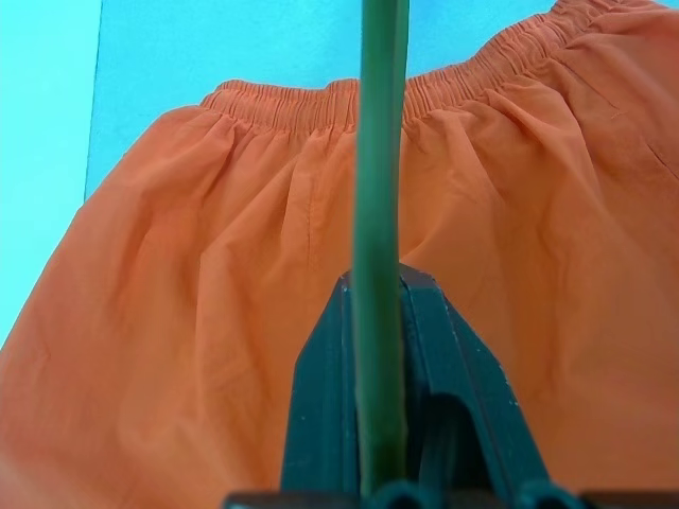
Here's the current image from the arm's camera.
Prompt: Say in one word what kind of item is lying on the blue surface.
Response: Garment

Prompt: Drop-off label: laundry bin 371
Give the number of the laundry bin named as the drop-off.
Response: Bin 371

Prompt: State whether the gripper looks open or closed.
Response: The gripper looks closed, though a green strip hides part of where its jaws meet.

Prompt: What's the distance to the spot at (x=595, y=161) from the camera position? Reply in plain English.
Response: Somewhere near 182 millimeters.

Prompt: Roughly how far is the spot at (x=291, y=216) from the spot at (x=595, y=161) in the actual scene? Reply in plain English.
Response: The distance is about 140 millimeters.

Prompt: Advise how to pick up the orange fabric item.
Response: Pinch a fold of the gathered waistband and lift slowly so the fabric doesn't snag.

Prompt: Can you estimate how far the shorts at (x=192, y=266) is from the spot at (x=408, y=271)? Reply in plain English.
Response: ~157 millimeters

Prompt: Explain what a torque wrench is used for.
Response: A torque wrench is used to tighten a bolt or nut to a set amount of torque.

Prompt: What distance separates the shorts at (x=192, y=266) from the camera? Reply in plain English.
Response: Estimated at 209 millimeters.

